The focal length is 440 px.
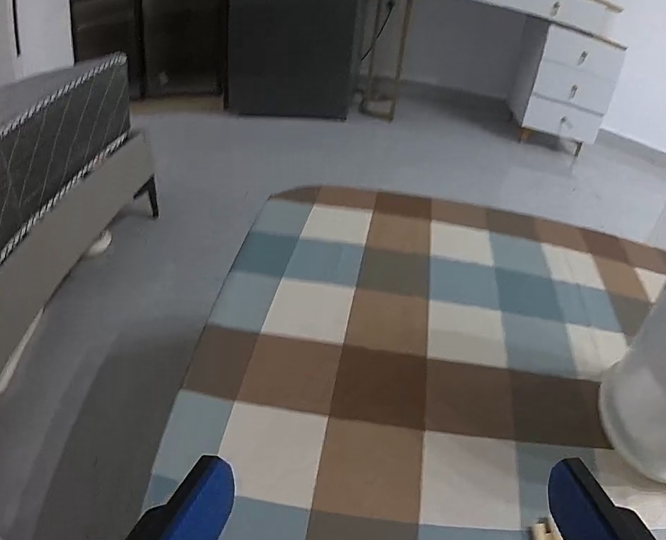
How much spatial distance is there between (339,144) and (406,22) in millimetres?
726

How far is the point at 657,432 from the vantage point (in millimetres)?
198

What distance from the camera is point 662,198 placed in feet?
4.92

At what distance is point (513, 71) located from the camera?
1.82 metres

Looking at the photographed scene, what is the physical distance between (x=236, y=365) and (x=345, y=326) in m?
0.09

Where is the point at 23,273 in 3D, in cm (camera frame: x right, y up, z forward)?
(-51.2, 2.2, 59.1)

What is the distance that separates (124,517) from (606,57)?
6.370ft

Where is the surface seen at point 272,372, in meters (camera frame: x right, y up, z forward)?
(-0.041, -0.068, 0.287)

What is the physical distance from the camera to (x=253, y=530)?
0.20 meters

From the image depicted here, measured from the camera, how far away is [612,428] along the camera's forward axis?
23.5cm

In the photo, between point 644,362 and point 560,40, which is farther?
point 560,40

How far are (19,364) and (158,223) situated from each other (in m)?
0.49

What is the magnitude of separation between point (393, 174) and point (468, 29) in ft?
3.44

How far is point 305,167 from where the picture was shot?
1.30 meters

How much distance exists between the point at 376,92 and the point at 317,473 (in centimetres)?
193.5

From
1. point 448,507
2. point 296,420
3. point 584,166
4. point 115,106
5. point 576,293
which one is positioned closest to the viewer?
point 448,507

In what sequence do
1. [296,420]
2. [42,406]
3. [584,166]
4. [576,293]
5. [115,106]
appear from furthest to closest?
[584,166]
[115,106]
[42,406]
[576,293]
[296,420]

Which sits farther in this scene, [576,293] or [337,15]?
[337,15]

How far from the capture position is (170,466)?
22.9cm

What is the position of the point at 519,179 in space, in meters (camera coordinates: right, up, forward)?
(0.617, 0.330, 1.374)

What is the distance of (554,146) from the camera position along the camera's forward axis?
1701 millimetres

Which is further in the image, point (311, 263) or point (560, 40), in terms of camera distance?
point (560, 40)

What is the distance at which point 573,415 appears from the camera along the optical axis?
0.857 ft
